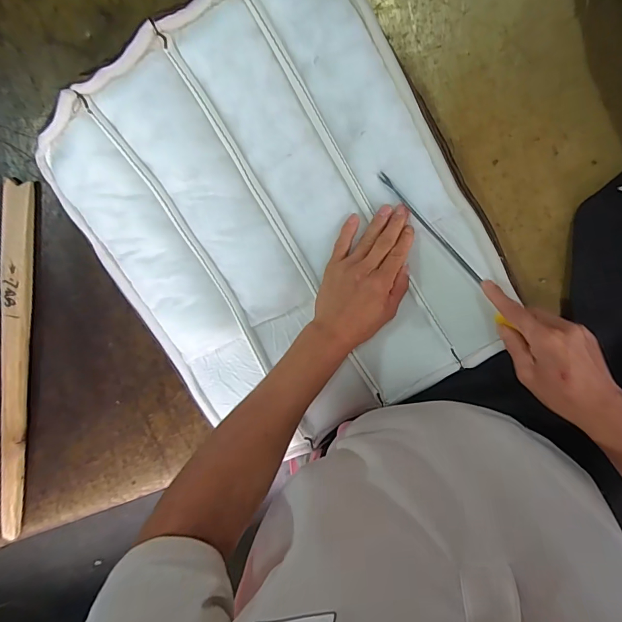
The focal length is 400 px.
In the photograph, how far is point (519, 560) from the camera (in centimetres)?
21.3

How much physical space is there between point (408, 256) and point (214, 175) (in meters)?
0.231

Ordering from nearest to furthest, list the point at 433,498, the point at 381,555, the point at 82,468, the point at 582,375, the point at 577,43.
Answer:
the point at 381,555 < the point at 433,498 < the point at 582,375 < the point at 577,43 < the point at 82,468

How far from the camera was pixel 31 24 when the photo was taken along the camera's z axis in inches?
17.87

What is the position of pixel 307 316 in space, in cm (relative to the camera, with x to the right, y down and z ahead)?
(-0.2, 0.4, 48.4)

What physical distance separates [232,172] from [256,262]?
102 mm

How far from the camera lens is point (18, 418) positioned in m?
0.598

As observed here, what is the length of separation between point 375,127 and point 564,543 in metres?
0.377

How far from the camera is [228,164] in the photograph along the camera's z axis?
1.381ft

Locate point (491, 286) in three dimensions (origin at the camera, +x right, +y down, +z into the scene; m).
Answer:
(0.190, -0.027, 0.395)

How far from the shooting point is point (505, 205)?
43.4 centimetres

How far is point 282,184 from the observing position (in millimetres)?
423

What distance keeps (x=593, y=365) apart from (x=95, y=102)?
545mm

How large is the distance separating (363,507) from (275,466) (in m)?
0.147

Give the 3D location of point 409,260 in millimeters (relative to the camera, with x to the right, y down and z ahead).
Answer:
(116, -61, 447)

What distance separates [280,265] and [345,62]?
0.744 feet

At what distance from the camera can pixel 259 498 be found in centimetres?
38.7

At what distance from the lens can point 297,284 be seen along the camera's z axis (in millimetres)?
468

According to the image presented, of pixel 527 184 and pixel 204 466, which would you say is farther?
pixel 527 184

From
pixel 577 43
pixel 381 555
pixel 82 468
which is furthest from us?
pixel 82 468

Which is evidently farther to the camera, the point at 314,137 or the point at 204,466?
the point at 314,137

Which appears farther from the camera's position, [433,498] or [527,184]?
[527,184]

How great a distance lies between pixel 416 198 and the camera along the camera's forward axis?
0.421 m
